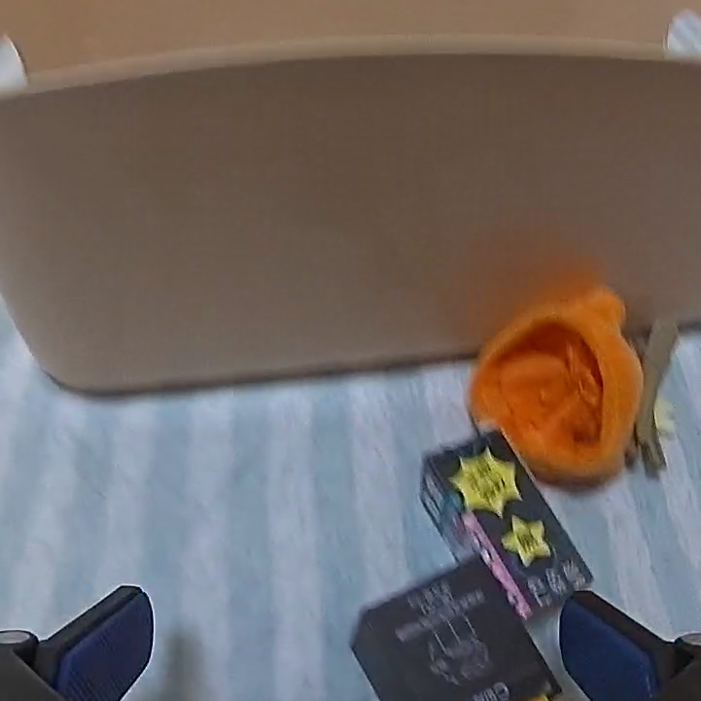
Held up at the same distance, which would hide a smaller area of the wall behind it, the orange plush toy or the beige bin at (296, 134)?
the orange plush toy
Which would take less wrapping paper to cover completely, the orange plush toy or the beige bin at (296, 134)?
the orange plush toy
